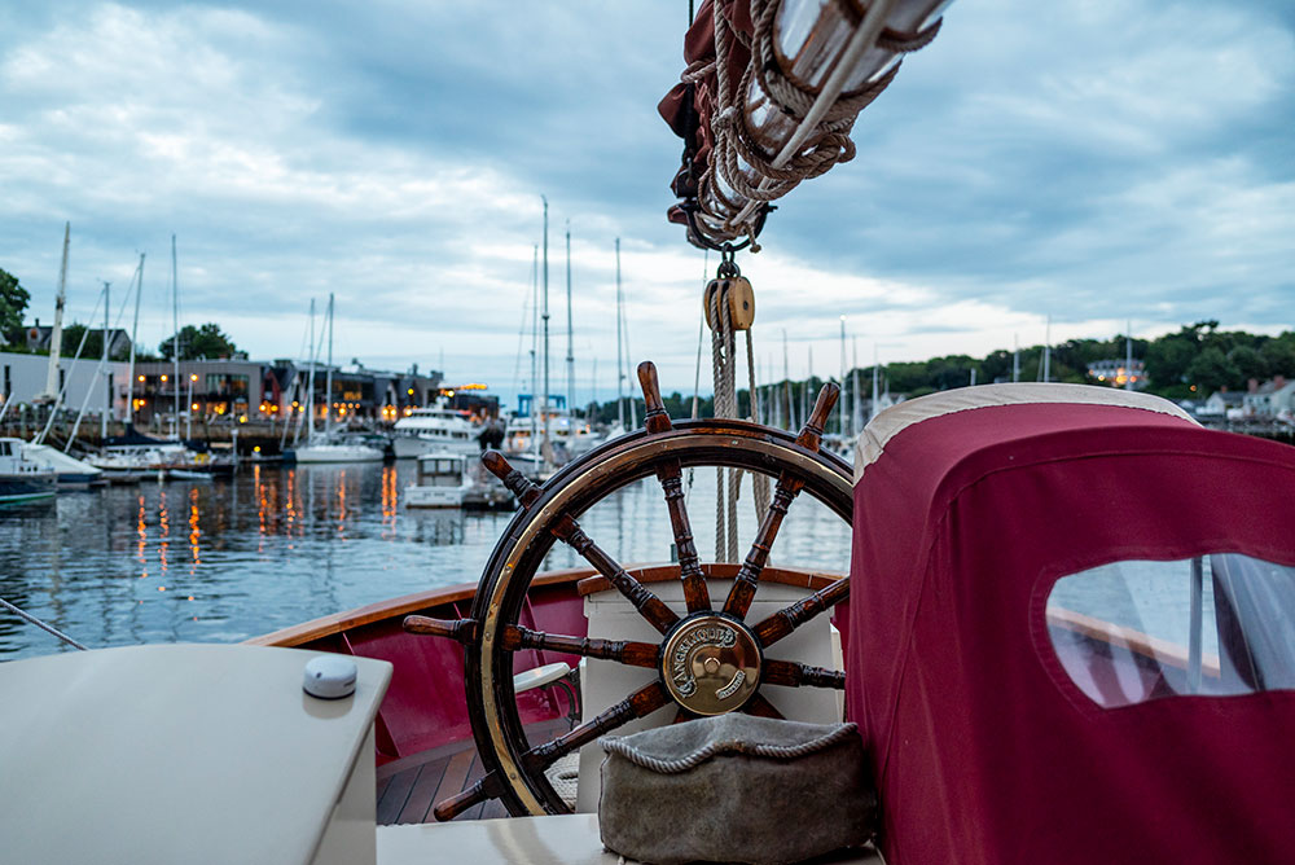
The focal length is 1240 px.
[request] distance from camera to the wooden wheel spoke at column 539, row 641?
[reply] 2.44 m
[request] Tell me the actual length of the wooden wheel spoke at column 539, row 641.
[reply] 0.50 m
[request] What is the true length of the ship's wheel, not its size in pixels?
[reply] 1.13 m
